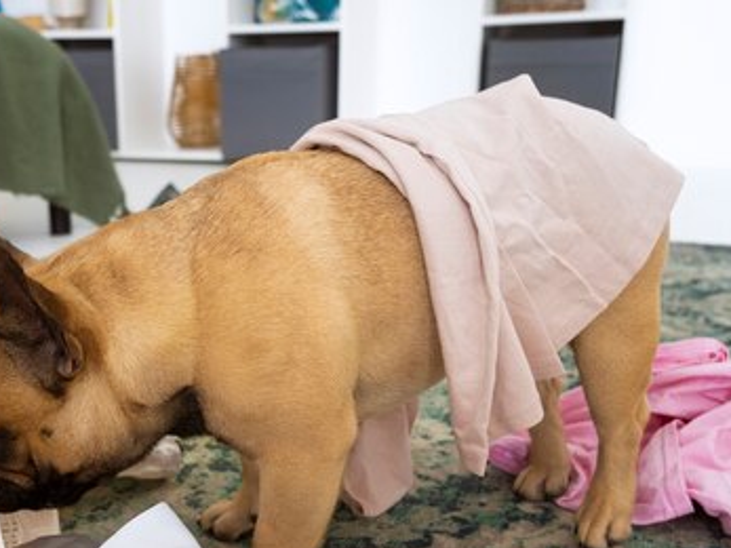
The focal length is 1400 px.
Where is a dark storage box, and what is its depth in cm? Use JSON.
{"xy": [559, 66], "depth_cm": 282.5}
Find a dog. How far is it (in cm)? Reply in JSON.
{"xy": [260, 359], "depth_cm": 102.0}
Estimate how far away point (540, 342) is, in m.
1.145
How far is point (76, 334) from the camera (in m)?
0.992
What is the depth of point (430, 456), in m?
1.423
